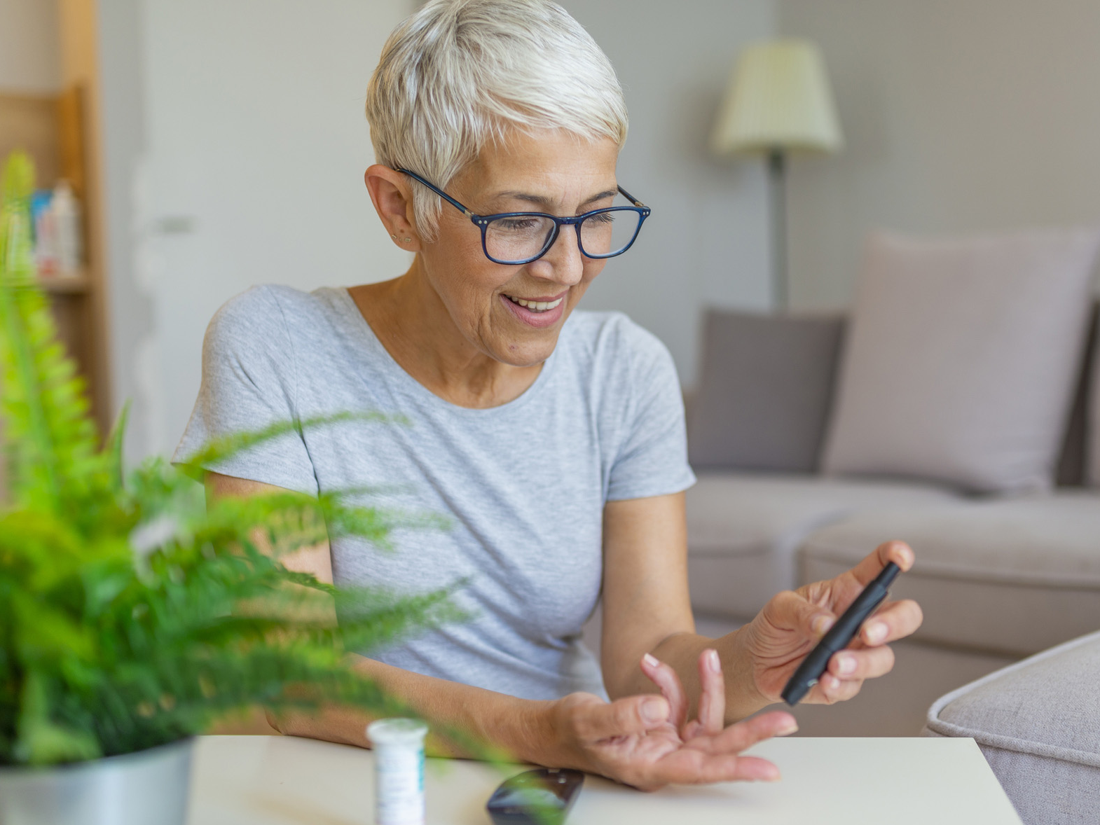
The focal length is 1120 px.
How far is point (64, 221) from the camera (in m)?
3.482
